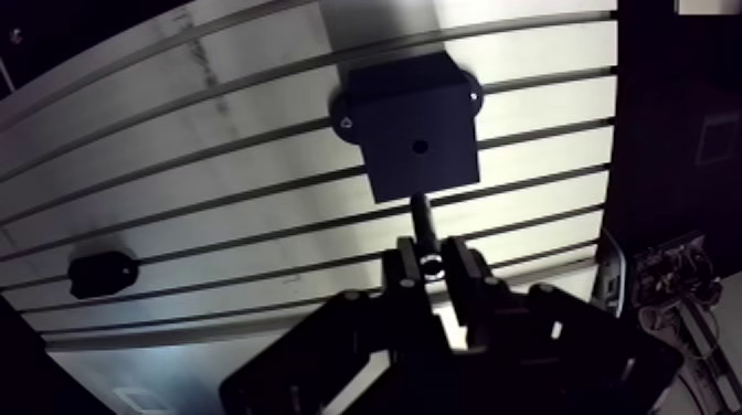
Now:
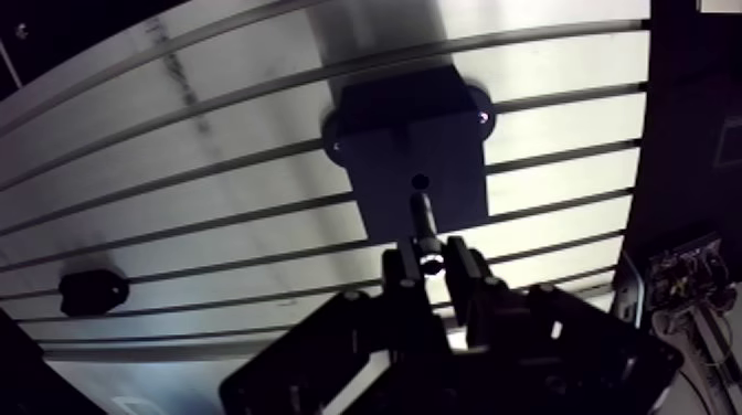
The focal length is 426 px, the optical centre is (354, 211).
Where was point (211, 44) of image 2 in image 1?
[233, 31]
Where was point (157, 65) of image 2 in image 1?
[181, 50]
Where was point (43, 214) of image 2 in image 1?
[58, 196]
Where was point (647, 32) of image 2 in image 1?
[615, 21]
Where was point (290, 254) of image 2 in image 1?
[297, 229]
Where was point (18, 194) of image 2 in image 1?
[33, 177]
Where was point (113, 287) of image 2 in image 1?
[123, 268]
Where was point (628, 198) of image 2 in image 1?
[605, 173]
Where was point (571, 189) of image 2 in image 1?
[552, 164]
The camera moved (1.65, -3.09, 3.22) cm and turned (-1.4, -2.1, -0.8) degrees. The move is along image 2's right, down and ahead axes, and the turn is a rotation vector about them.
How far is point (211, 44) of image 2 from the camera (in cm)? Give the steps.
Match in image 1: (233, 31)
Lens distortion: too large to triangulate
Estimated depth ≈ 24.7 cm
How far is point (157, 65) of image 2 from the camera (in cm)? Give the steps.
Match in image 1: (181, 50)
Lens distortion: too large to triangulate
Estimated depth ≈ 25.3 cm
